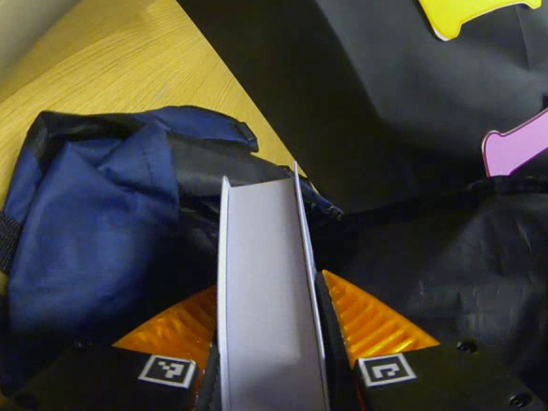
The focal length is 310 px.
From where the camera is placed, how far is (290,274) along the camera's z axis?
116mm

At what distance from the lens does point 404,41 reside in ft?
1.159

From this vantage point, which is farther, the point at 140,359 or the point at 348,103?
the point at 348,103

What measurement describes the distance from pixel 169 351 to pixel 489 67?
57.6 cm

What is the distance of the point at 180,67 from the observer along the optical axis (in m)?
0.308

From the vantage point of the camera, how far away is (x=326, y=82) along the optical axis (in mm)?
415

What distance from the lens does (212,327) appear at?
105 mm

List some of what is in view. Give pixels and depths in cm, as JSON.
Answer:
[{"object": "light wooden table", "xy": [123, 63], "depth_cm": 22.0}]

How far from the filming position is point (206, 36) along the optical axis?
378 millimetres

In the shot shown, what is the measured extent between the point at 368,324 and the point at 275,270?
0.144 feet

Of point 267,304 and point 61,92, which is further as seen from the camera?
point 61,92

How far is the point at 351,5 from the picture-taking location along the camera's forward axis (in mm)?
325

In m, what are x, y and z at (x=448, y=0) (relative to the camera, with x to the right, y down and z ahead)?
(0.279, -0.351, 0.299)

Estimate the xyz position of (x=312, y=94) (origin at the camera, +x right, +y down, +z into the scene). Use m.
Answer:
(0.061, -0.197, 0.437)

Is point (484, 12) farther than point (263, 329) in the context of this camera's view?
Yes

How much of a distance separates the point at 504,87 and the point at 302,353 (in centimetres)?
56.1

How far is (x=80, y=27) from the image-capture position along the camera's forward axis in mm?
122

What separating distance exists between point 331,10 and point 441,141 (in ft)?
1.034
